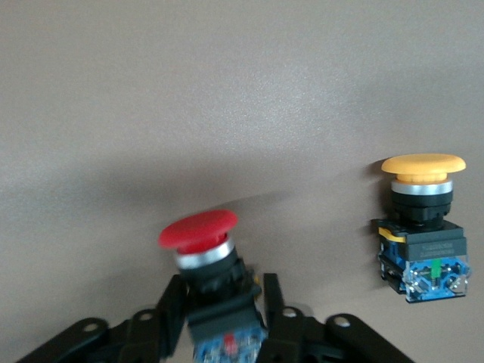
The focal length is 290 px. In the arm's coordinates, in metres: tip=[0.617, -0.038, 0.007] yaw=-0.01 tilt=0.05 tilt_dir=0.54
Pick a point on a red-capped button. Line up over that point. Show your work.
Red-capped button: pixel (197, 234)
Going straight down, the gripper lands at: (224, 289)
Gap right in the picture ≈ -0.012 m
Gap up in the picture ≈ 0.037 m
Picture right, in the arm's axes = (cos(yaw), sin(yaw)) = (cos(-0.01), sin(-0.01)) = (1.000, -0.010)
Picture up, in the arm's axes = (-sin(yaw), cos(yaw)) = (0.010, 1.000)
Move = gap right * picture right + gap up * picture up = -0.012 * (1.000, -0.010) + 0.037 * (0.010, 1.000) = (-0.012, 0.037) m
Target = tip + move = (0.617, -0.038) + (-0.012, 0.037) = (0.605, -0.001) m
Distance to move = sqrt((-0.012)^2 + 0.037^2) = 0.039 m
Lined up already (within 0.02 m)? 0.039 >= 0.02, so no
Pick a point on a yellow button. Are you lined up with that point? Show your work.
Yellow button: pixel (414, 168)
Going straight down, the gripper lands at: (224, 289)
Gap right in the picture ≈ 0.096 m
Gap up in the picture ≈ 0.067 m
Picture right, in the arm's axes = (cos(yaw), sin(yaw)) = (cos(-0.01), sin(-0.01)) = (1.000, -0.010)
Picture up, in the arm's axes = (-sin(yaw), cos(yaw)) = (0.010, 1.000)
Move = gap right * picture right + gap up * picture up = 0.096 * (1.000, -0.010) + 0.067 * (0.010, 1.000) = (0.097, 0.066) m
Target = tip + move = (0.617, -0.038) + (0.097, 0.066) = (0.714, 0.028) m
Distance to move = sqrt(0.097^2 + 0.066^2) = 0.117 m
Lined up (within 0.02 m)? 0.117 >= 0.02, so no
